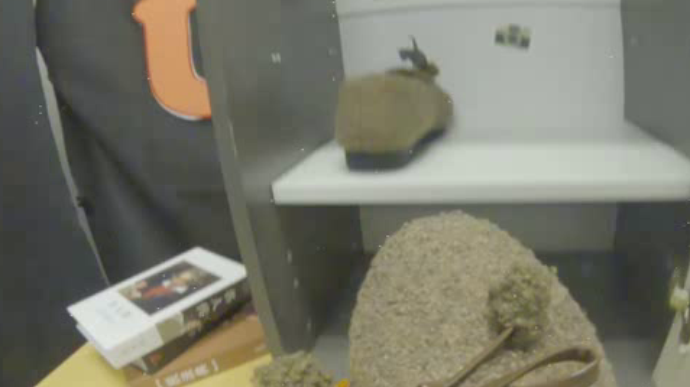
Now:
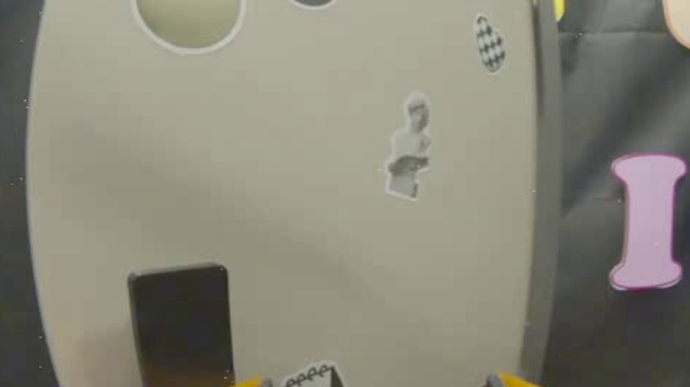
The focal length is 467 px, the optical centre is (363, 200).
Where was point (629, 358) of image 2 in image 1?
out of view
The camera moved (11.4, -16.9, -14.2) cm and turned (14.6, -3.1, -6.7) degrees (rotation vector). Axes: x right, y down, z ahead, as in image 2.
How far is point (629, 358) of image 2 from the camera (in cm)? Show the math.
Same point in image 1: out of view, so can't triangulate
Depth ≈ 80.4 cm
